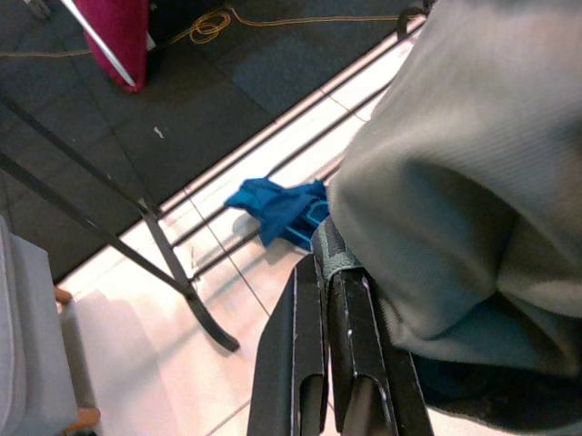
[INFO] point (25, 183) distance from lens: 46.8 centimeters
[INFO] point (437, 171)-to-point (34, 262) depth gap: 83.6 centimeters
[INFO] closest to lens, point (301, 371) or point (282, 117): point (301, 371)
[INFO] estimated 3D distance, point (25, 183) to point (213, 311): 56.2 centimeters
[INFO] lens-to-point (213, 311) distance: 93.6 centimeters
